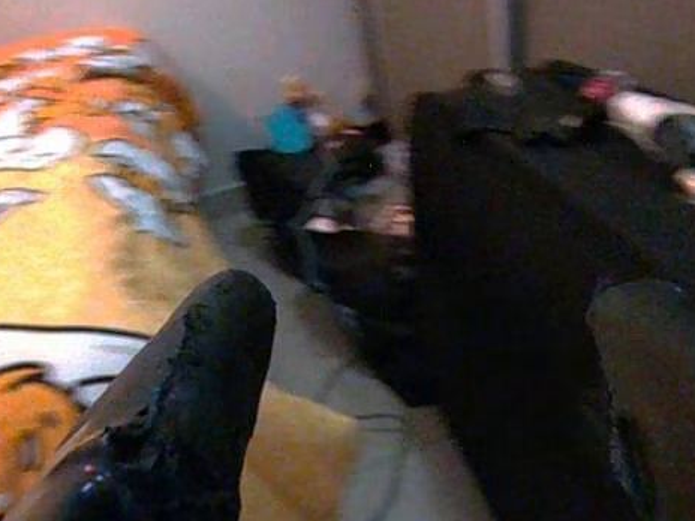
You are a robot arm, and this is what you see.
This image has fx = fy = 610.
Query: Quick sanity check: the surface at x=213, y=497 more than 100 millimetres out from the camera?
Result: No
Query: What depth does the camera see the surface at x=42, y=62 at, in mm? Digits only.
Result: 1200
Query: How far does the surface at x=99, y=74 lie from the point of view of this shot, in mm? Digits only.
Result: 1098
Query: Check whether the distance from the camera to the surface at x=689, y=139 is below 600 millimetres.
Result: Yes
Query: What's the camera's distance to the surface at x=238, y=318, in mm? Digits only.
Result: 88
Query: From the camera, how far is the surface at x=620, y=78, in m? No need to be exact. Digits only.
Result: 0.66
